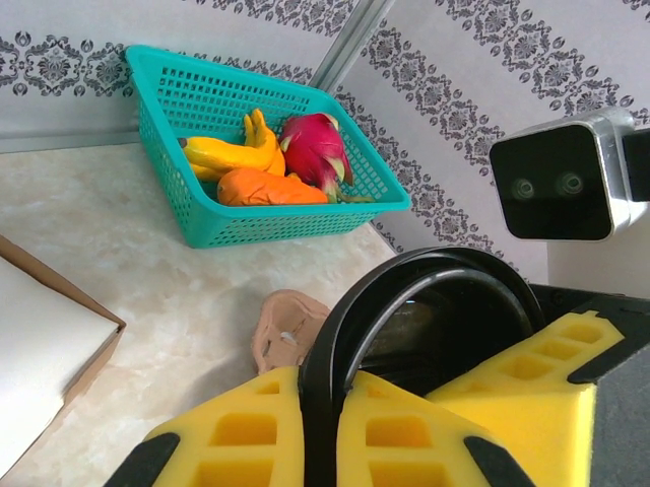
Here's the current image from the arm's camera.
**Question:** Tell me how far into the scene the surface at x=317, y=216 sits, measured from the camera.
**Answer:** around 0.493 metres

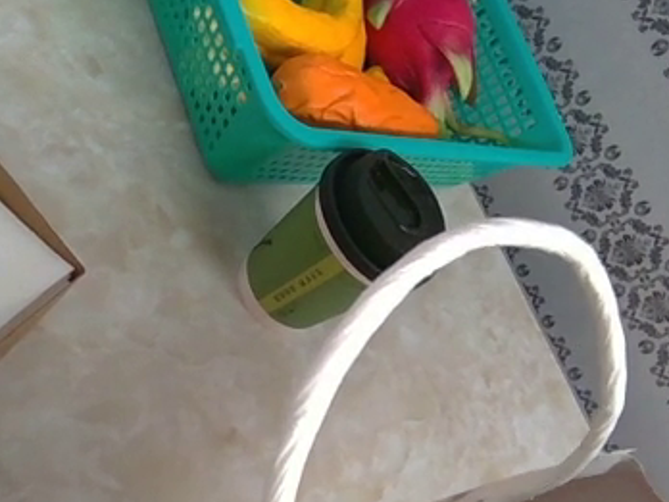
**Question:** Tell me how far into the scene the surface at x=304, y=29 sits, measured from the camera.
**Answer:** around 0.543 metres

